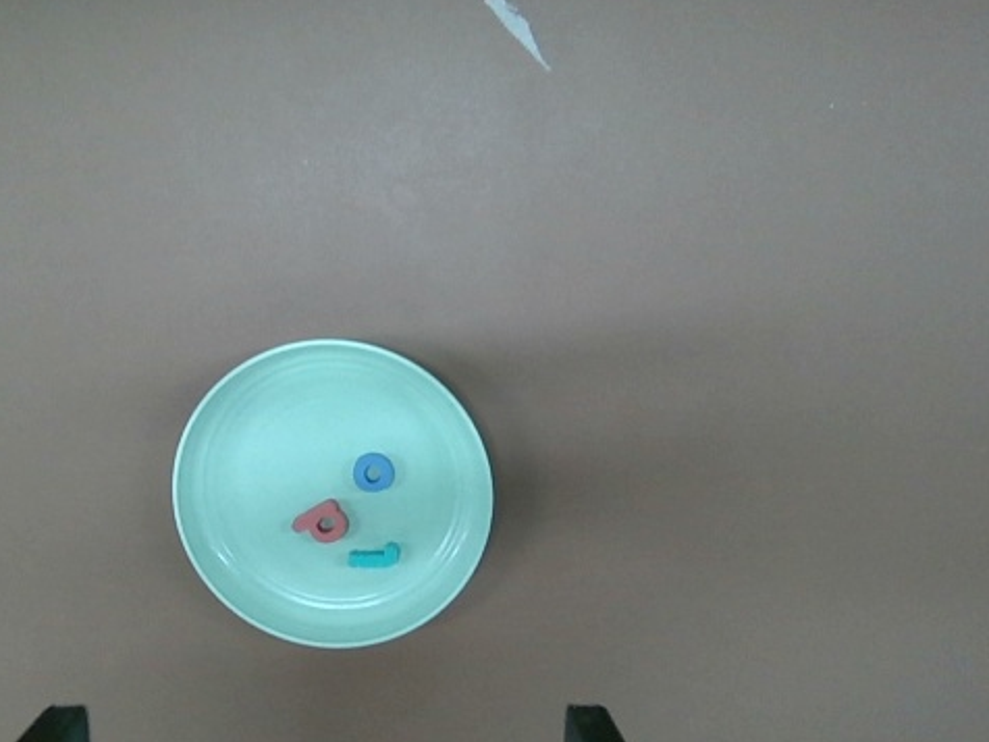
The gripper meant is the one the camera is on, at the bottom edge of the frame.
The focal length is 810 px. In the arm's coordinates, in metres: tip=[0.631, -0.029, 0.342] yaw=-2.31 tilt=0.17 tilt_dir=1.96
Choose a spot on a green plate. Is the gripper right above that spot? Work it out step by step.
Green plate: pixel (275, 441)
Spot straight below the gripper: (403, 388)
Offset right in the picture: about -0.082 m
Offset up in the picture: about -0.034 m
Picture right, in the arm's axes = (cos(yaw), sin(yaw)) = (cos(-2.31), sin(-2.31)) = (-0.674, -0.739)
Picture up, in the arm's axes = (-sin(yaw), cos(yaw)) = (0.739, -0.674)
Move = offset right * picture right + offset up * picture up = -0.082 * (-0.674, -0.739) + (-0.034) * (0.739, -0.674) = (0.030, 0.084) m
Goal = tip + move = (0.631, -0.029) + (0.030, 0.084) = (0.661, 0.055) m
Length of the move = sqrt(0.030^2 + 0.084^2) = 0.089 m
Lined up (within 0.02 m)? 0.089 >= 0.02, so no
